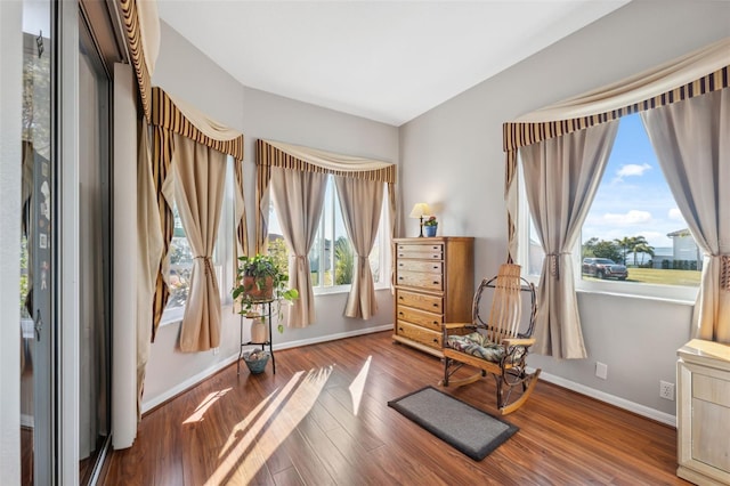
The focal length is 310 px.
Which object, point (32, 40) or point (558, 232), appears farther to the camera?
point (558, 232)

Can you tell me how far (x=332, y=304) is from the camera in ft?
13.5

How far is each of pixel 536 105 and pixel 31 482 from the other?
13.0ft

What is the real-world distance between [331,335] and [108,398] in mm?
2429

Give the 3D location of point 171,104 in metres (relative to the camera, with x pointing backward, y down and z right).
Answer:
(-2.40, -1.08, -1.50)

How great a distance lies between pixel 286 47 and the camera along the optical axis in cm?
280

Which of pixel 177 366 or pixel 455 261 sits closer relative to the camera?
pixel 177 366

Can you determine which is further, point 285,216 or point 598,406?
point 285,216

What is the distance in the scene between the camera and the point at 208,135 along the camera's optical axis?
2750 millimetres

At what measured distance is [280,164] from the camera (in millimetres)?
3586

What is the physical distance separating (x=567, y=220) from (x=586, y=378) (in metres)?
1.33

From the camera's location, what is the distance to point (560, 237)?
8.79ft

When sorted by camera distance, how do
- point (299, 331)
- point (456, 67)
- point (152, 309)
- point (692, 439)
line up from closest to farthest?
1. point (692, 439)
2. point (152, 309)
3. point (456, 67)
4. point (299, 331)

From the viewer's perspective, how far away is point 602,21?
8.12 ft

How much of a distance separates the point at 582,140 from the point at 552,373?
81.3 inches

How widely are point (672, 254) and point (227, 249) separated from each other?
3854mm

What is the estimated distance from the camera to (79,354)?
4.63 feet

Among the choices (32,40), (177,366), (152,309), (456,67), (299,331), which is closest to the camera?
(32,40)

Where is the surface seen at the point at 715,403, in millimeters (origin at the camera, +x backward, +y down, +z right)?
(-1629, 845, 1849)

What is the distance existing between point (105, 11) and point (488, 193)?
330 centimetres

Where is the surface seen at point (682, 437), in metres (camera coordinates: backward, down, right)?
(-1.73, 1.09, 1.77)

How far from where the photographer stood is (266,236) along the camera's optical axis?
3.48 m

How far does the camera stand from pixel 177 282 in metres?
2.79
